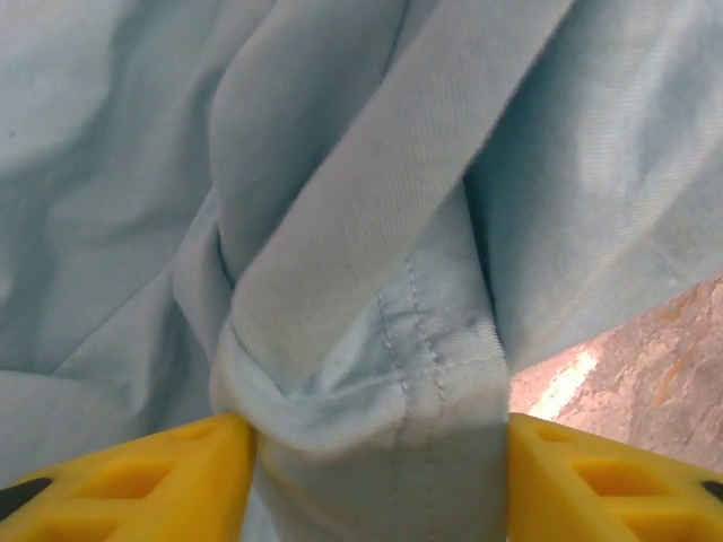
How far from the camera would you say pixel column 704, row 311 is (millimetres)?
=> 210mm.
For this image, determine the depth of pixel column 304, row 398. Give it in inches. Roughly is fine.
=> 3in.
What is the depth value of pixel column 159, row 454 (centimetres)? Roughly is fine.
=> 7cm.
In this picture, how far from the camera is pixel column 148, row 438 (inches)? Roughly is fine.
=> 3in.
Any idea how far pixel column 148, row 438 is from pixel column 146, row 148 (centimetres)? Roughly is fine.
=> 15cm.
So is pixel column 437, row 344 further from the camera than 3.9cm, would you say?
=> Yep.
